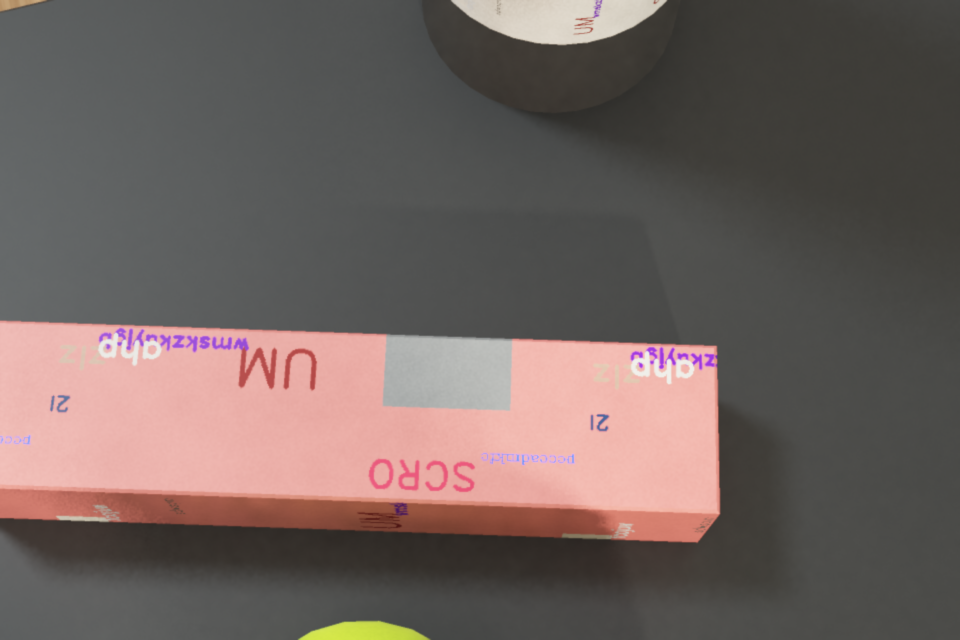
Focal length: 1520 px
* **point (137, 451) depth (from camera):** 0.366m
* **point (420, 0) depth (from camera):** 0.451m
* **point (501, 292) depth (from camera):** 0.421m
* **point (183, 452) depth (from camera):** 0.366m
* **point (320, 194) depth (from camera):** 0.430m
* **point (681, 440) depth (from camera):** 0.369m
* **point (490, 5) camera depth:** 0.392m
* **distance from point (320, 194) to point (137, 451):** 0.100m
